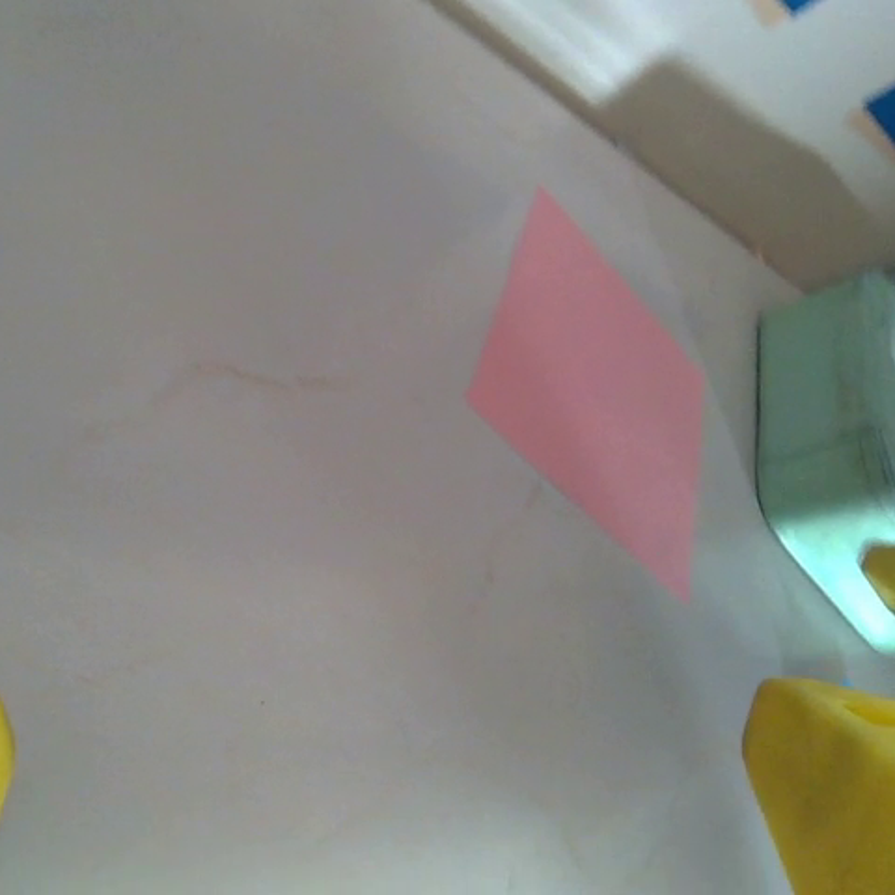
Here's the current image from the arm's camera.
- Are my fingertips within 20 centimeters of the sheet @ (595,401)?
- No.
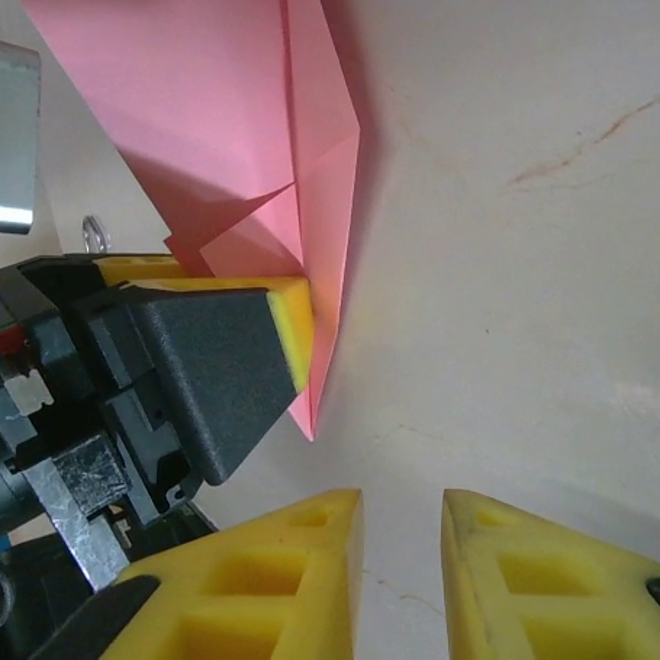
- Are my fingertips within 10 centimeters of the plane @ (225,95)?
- No.
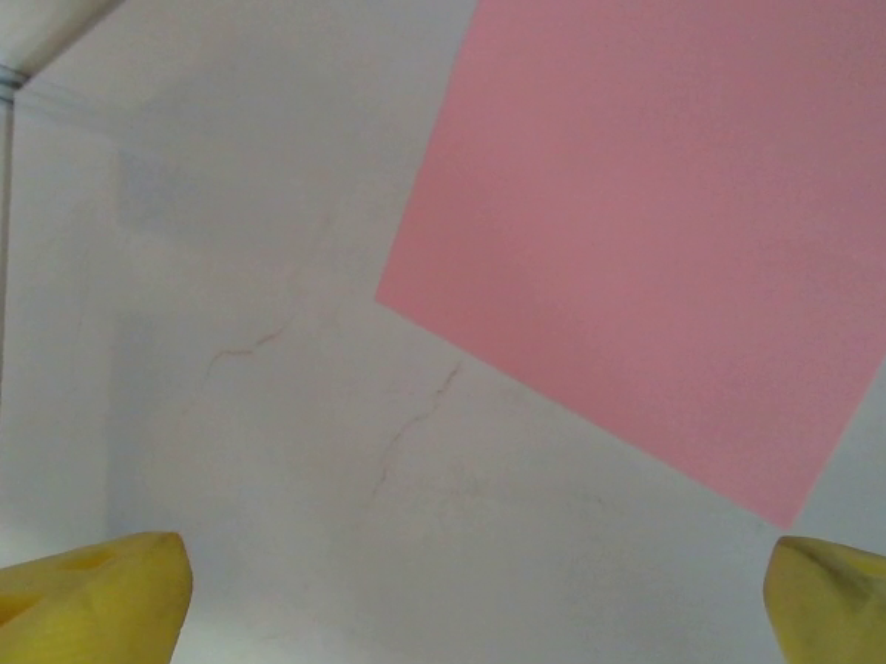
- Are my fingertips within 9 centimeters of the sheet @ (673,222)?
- No.
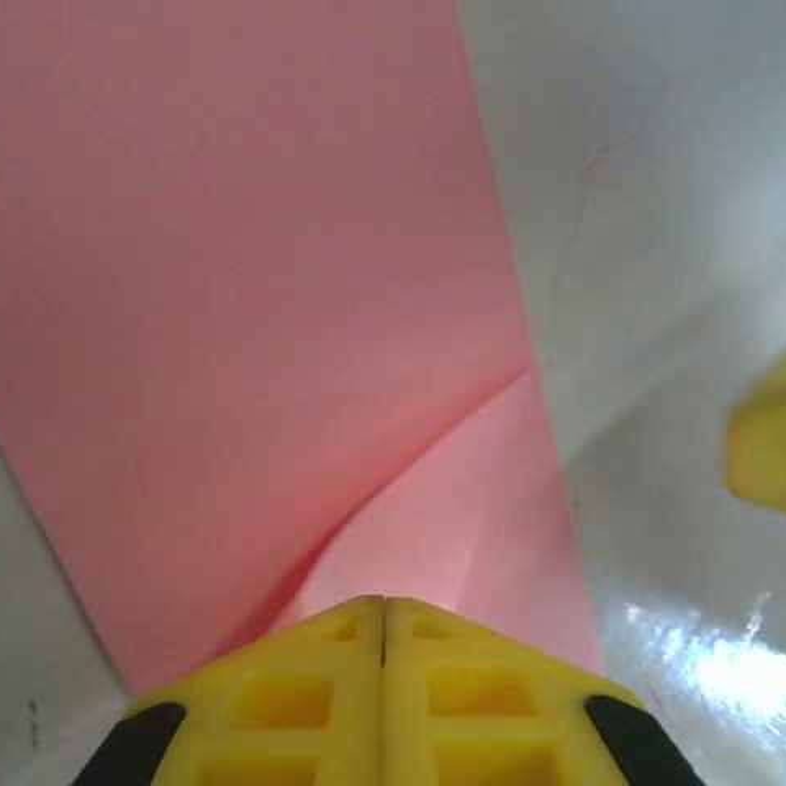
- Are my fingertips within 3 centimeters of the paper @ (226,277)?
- No.
